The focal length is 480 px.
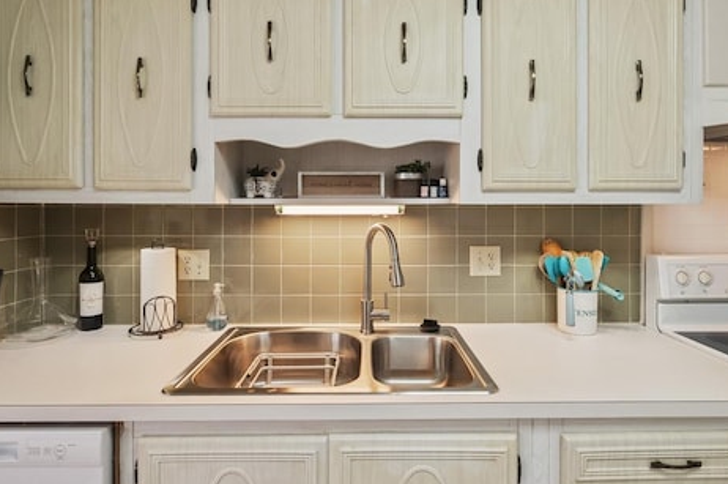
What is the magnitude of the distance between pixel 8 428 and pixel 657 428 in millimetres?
1538

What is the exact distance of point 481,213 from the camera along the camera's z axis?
1.80 metres

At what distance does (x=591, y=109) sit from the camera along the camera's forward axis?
1.46 meters

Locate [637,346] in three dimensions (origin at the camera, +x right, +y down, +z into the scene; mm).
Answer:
(878, 330, 1568)

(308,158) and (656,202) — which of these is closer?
(656,202)

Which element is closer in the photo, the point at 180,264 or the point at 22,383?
the point at 22,383

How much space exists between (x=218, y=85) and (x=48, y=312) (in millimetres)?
1087

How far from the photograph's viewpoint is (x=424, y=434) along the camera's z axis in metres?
1.20

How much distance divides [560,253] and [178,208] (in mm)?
1410

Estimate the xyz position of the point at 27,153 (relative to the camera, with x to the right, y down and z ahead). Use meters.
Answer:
(-1.02, -0.27, 1.47)

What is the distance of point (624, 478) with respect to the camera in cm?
119

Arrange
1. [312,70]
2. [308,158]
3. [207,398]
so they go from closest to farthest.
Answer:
[207,398] → [312,70] → [308,158]

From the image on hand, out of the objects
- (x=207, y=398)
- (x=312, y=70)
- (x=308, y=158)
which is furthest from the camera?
(x=308, y=158)

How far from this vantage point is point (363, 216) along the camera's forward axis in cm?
180

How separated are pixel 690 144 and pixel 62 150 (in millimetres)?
1938

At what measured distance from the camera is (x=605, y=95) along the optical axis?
1.46 m

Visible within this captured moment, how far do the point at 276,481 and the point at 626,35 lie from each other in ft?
5.25

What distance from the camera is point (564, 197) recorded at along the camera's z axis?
1.50 meters

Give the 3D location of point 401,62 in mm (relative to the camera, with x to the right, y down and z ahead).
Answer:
(114, -552, 1443)

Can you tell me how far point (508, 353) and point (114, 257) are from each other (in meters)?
1.43

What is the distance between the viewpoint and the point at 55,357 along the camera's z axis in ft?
4.89

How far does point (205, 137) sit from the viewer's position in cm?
148

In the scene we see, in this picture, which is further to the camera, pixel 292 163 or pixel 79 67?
pixel 292 163
